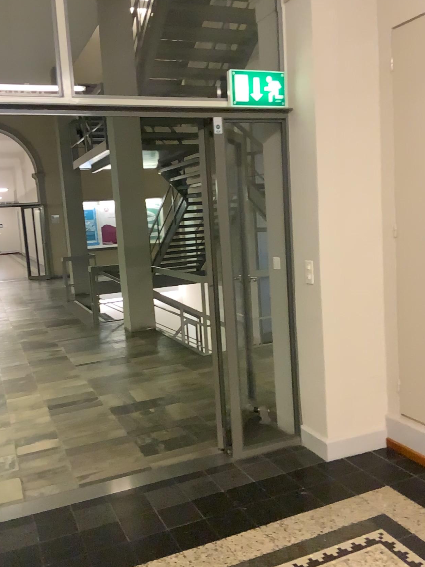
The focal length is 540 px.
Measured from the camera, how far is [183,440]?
3.76 metres

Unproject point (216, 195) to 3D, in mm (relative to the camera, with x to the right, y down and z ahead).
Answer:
(26, -531, 3265)

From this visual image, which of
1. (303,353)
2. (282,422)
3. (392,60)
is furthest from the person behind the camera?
(282,422)

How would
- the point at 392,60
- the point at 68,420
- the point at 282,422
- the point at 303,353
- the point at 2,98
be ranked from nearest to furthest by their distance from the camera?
the point at 2,98 → the point at 392,60 → the point at 303,353 → the point at 282,422 → the point at 68,420

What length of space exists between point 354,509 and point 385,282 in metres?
1.38

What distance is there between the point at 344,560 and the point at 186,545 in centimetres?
72

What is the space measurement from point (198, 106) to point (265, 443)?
2.19m

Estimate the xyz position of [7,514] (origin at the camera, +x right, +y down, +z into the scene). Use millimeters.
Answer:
(-1096, 1235, 2893)

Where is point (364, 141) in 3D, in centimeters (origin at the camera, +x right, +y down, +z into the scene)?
(92, -85, 327)

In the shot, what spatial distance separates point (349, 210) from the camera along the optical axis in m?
3.28

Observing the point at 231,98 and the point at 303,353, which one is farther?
the point at 303,353

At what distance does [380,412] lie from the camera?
138 inches

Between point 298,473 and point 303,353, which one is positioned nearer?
point 298,473

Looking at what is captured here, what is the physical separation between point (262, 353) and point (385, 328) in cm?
106

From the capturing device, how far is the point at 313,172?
3.18 meters

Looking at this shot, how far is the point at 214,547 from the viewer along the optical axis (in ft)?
8.26

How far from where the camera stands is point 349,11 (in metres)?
3.11

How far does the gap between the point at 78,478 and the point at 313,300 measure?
178 centimetres

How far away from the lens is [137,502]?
2.96 m

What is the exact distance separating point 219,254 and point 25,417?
2.21 m

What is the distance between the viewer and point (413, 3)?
9.57 feet

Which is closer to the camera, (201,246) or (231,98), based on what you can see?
(231,98)

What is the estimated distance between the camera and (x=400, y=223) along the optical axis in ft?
10.7
